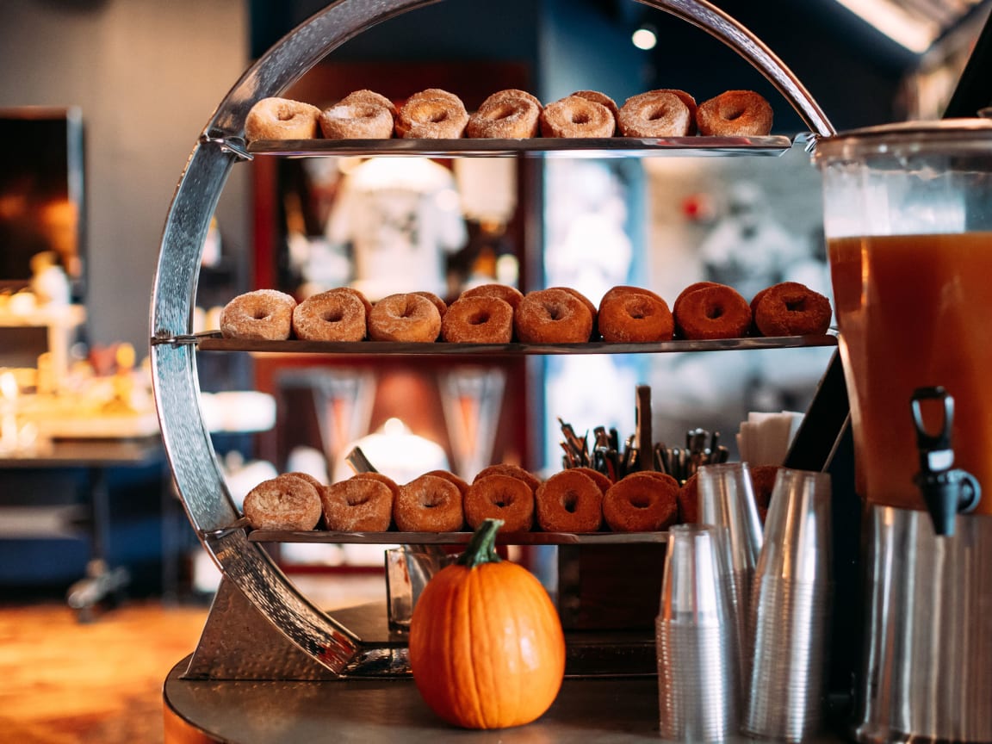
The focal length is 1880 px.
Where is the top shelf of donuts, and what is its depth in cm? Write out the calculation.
Position in the image: (516, 125)
Edges: (246, 128), (786, 137)
Apparent size = √((786 - 246)² + (137 - 128)²) = 540 px
Real size ≈ 50.8 cm
Distance from the camera = focal length · real size / apparent size = 1880 · 50.8 / 540 = 176.9 cm
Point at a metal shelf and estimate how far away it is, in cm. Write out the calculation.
Position in the image: (486, 349)
Edges: (152, 343), (834, 343)
Apparent size = 834 - 152 = 682 px
Real size ≈ 63.2 cm
Distance from the camera = focal length · real size / apparent size = 1880 · 63.2 / 682 = 174.2 cm
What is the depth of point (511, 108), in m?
1.796
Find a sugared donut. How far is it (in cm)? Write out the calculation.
Position in the image: (735, 114)
Edges: (697, 117), (770, 113)
Apparent size = √((770 - 697)² + (117 - 113)²) = 73 px
Real size ≈ 6.9 cm
Distance from the camera = focal length · real size / apparent size = 1880 · 6.9 / 73 = 177.7 cm
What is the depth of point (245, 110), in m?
1.821
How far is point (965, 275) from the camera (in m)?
1.472
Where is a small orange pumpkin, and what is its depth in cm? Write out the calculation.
Position in the image: (486, 641)
Edges: (483, 522), (496, 726)
Apparent size = √((496 - 483)² + (726 - 522)²) = 204 px
Real size ≈ 17.5 cm
Distance from the camera = focal length · real size / apparent size = 1880 · 17.5 / 204 = 161.3 cm
